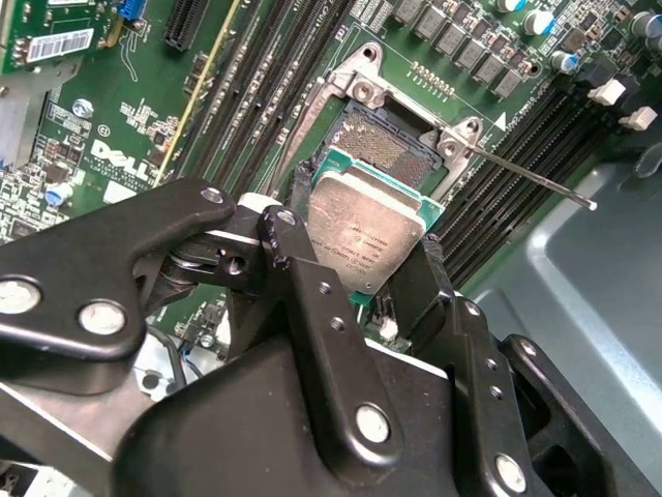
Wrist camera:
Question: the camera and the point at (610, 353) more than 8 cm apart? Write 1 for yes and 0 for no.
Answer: 1

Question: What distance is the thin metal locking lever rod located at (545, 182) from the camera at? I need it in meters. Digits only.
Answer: 0.137

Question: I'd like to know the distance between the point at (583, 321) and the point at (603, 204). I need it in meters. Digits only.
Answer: 0.060

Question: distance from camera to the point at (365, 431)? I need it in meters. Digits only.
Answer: 0.060

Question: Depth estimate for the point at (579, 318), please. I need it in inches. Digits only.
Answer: 6.6

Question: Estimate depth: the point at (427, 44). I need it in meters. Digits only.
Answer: 0.164

